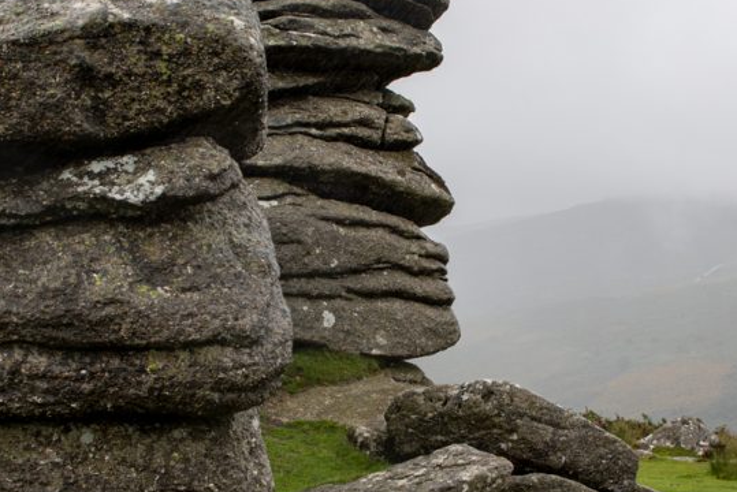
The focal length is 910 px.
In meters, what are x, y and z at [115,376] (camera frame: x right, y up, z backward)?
(-2.44, -1.26, -8.87)

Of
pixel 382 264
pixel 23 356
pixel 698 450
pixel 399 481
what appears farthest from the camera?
pixel 698 450

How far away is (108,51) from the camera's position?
29.0 feet

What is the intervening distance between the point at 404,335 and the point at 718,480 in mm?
11500

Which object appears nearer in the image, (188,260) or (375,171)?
(188,260)

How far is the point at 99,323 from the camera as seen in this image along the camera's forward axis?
8745mm

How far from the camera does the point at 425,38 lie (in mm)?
30090

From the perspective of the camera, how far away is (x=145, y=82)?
29.7ft

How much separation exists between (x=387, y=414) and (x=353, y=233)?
882 cm

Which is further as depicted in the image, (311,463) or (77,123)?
(311,463)

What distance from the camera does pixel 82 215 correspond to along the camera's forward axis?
9.21 meters

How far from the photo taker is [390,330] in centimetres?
2688

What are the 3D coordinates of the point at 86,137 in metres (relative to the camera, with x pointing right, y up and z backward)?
(-2.74, 1.06, -8.98)

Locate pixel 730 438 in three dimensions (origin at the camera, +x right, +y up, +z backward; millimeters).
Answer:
(15718, -8336, -38519)

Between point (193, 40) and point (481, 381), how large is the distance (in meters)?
11.6

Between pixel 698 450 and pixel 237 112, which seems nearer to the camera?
pixel 237 112

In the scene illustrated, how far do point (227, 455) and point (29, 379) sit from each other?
7.25 feet

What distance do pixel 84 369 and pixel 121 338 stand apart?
458 mm

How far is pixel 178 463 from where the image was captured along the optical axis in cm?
939

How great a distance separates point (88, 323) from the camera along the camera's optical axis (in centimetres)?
873

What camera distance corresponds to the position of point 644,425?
43.4 m

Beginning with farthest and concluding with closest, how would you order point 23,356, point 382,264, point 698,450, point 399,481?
point 698,450, point 382,264, point 399,481, point 23,356

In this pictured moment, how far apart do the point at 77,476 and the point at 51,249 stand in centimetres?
224
